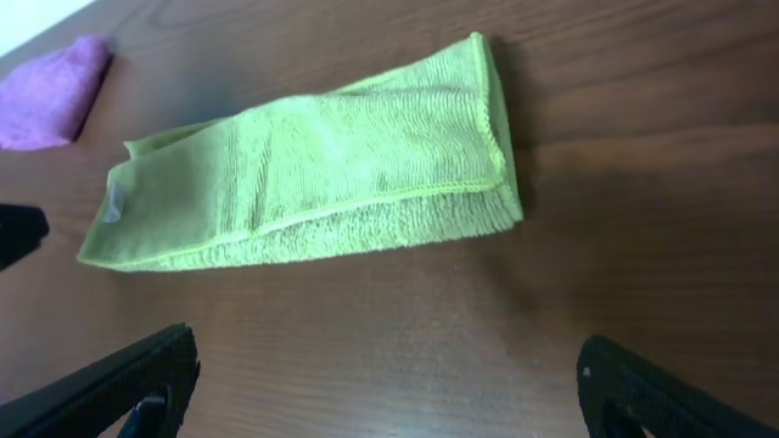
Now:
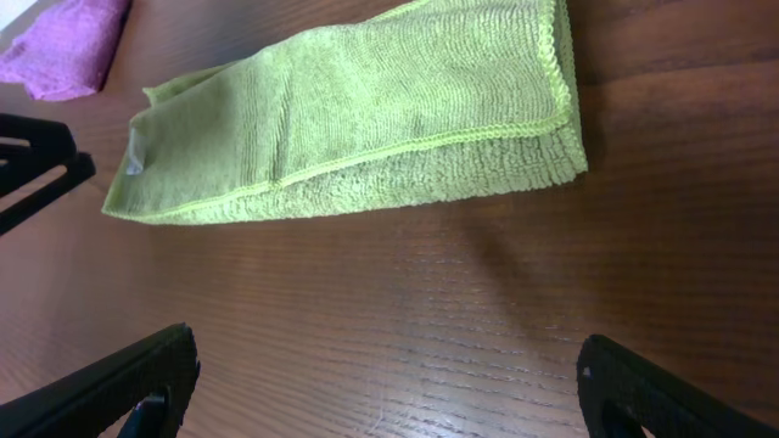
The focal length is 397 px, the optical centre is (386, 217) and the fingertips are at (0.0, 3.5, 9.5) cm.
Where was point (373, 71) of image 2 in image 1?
[343, 135]
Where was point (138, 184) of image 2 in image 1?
[114, 232]
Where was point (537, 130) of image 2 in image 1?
[481, 187]
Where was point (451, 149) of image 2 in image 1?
[411, 202]
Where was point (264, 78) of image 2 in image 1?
[245, 137]
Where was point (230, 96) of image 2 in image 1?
[212, 152]
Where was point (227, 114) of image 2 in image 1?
[208, 169]
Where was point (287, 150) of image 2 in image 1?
[266, 201]
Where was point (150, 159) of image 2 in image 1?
[128, 208]
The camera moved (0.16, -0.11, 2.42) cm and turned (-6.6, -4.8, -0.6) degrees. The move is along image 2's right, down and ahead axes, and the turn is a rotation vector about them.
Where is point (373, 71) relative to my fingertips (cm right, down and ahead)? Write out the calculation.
Match in image 1: (343, 135)
Lens distortion: small
With the camera's turn undone = (343, 135) rotated by (6.6, 4.8, 0.6) degrees = (377, 86)
Shift in y = 86 - 71 = 15 px
Pixels from centre = 86 - 217 = -131 px
Depth = (focal length · move down - pixels from centre · move ahead) / shift = (397 · (-0.11) - (-131) · 2.42) / 15 = (-43.67 - (-317.02)) / 15 = 273.35 / 15 = 18.2 cm
Right of the camera = (x - centre x) · depth / focal length = (373 - 386) · 18.2 / 397 = -0.6 cm
Down from the camera = (y - centre y) · depth / focal length = (71 - 217) · 18.2 / 397 = -6.7 cm
From the fingertips = (right, down, depth) - fingertips = (-0.6, -6.7, 18.2) - (0.0, 3.5, 9.5) = (-0.6, -10.2, 8.7) cm
Between the fingers? no
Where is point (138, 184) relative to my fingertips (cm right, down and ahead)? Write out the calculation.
Match in image 1: (114, 232)
Lens distortion: small
With the camera's turn undone = (114, 232) rotated by (6.6, 4.8, 0.6) degrees = (160, 184)
Shift in x = 160 - 138 = 22 px
Pixels from centre = 160 - 386 = -226 px
Depth = (focal length · move right - pixels from centre · move ahead) / shift = (397 · 0.16 - (-226) · 2.42) / 22 = (63.52 - (-546.92)) / 22 = 610.44 / 22 = 27.7 cm
Right of the camera ≈ -17.5 cm
Down from the camera ≈ -2.3 cm
From the fingertips = (right, down, depth) - fingertips = (-17.5, -2.3, 27.7) - (0.0, 3.5, 9.5) = (-17.5, -5.8, 18.2) cm
Between the fingers? no
